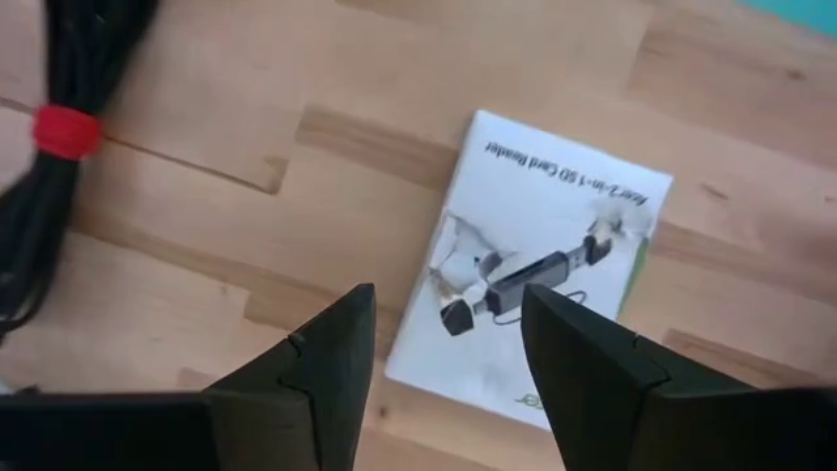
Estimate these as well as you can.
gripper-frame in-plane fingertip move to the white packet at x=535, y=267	Right by 4.0 cm / down by 2.1 cm.
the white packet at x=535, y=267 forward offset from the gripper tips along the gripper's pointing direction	6.9 cm.
